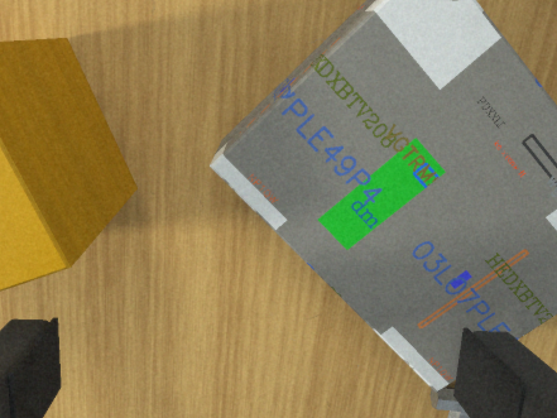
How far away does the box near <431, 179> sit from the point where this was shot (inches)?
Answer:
5
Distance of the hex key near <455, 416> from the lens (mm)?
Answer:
192
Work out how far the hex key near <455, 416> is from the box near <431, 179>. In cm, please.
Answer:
11
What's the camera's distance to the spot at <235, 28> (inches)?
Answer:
6
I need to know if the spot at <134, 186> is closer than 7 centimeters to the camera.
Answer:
nope
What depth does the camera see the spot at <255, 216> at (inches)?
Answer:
7
